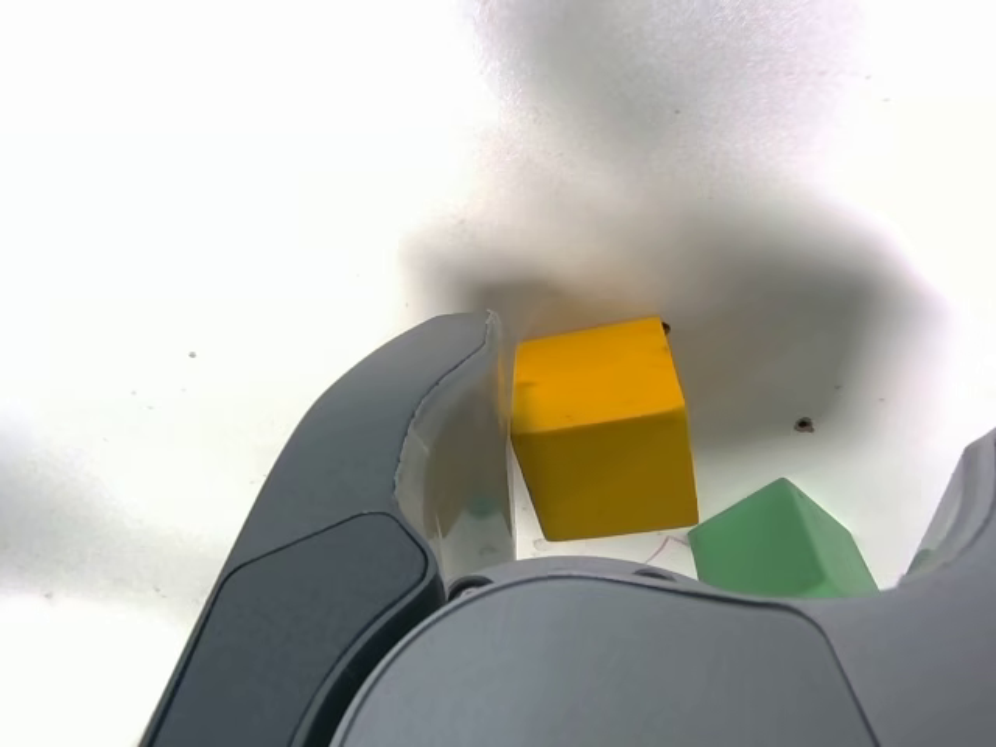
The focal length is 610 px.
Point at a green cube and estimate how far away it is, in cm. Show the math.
Pixel: (772, 545)
Edge pixels: (690, 537), (852, 537)
Apparent span = 852 - 690 = 162 px
True span: about 5.2 cm
Distance from the camera = focal length * true span / apparent span = 610 * 5.2 / 162 = 19.6 cm
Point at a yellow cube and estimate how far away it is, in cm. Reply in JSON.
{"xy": [599, 420], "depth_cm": 13.5}
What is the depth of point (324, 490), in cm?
7.9
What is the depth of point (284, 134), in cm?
14.3
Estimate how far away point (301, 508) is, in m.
0.08
